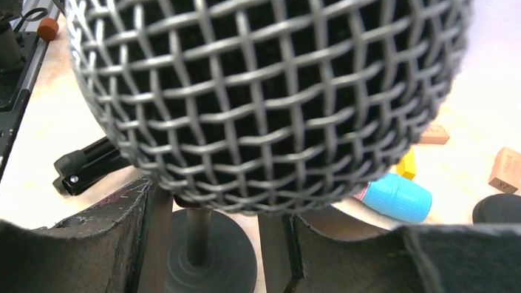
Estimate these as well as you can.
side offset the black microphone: right by 1.1 cm
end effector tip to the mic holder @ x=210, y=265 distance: 16.6 cm
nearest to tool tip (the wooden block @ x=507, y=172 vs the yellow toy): the yellow toy
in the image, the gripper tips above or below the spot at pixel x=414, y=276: above
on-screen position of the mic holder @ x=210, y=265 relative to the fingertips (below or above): below
